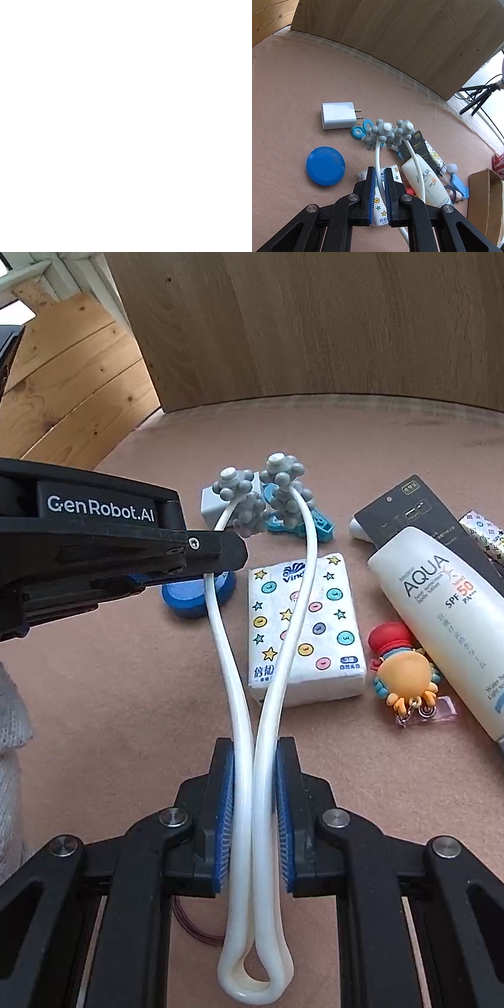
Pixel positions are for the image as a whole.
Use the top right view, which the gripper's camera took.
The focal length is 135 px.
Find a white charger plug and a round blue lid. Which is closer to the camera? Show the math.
White charger plug: pixel (338, 115), depth ≈ 17.5 cm
Round blue lid: pixel (325, 166), depth ≈ 15.1 cm
Compare the depths: 15.1 < 17.5
Closer: round blue lid
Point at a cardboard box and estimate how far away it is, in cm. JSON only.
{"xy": [485, 196], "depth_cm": 22.2}
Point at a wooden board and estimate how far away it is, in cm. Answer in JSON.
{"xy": [400, 29], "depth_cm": 25.2}
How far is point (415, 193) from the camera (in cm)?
19.3
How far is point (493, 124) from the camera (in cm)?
65.0
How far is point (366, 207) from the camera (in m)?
0.070
